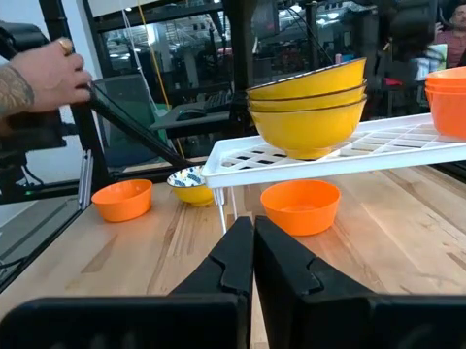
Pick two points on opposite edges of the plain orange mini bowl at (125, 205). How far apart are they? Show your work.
Real span ≈ 10.2 cm
Edge pixels: (96, 207), (150, 195)
Apparent span = sqrt((150 - 96)^2 + (207 - 195)^2) = 55 px
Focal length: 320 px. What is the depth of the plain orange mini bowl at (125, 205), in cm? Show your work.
Distance from the camera = focal length * real span / apparent span = 320 * 10.2 / 55 = 59.3 cm
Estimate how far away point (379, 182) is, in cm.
58.1
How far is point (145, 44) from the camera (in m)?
3.368
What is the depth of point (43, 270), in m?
0.474
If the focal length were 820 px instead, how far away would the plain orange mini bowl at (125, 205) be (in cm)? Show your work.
Distance from the camera = focal length * real span / apparent span = 820 * 10.2 / 55 = 152.1 cm
